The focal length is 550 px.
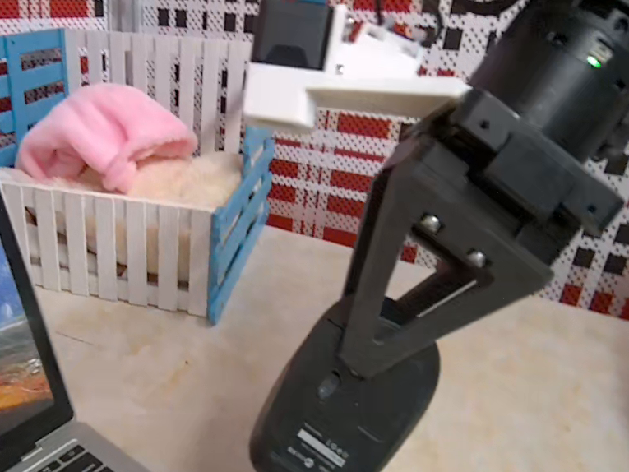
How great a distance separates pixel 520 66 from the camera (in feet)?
0.757

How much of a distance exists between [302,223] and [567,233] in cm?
59.2

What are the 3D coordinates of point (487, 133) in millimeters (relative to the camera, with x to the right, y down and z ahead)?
(55, -30, 203)

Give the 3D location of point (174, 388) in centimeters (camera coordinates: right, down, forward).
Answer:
(-11.0, 11.2, 41.5)

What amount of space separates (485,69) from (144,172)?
0.420m

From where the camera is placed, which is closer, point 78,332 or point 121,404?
point 121,404

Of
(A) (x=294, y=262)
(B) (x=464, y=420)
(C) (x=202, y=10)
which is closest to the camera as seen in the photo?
(B) (x=464, y=420)

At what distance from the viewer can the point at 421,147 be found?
0.727 feet

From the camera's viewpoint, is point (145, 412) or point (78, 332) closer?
point (145, 412)

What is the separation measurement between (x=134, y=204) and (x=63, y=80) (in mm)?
319

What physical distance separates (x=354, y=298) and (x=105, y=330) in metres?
0.318

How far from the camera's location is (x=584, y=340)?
1.889 ft

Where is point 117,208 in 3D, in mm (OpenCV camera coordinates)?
(-180, -23, 488)

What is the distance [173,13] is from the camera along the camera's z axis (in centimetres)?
78.3

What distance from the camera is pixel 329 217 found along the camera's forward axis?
0.783m

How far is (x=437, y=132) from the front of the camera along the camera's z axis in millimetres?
228

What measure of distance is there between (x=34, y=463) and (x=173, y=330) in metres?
0.188

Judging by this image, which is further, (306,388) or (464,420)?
(464,420)

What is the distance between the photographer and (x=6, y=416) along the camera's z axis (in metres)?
0.310

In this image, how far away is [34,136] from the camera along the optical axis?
553 mm

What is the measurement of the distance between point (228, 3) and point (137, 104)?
241 mm

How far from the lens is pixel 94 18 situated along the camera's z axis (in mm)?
763

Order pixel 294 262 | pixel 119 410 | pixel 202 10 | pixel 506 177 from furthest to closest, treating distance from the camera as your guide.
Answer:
pixel 202 10 > pixel 294 262 > pixel 119 410 > pixel 506 177
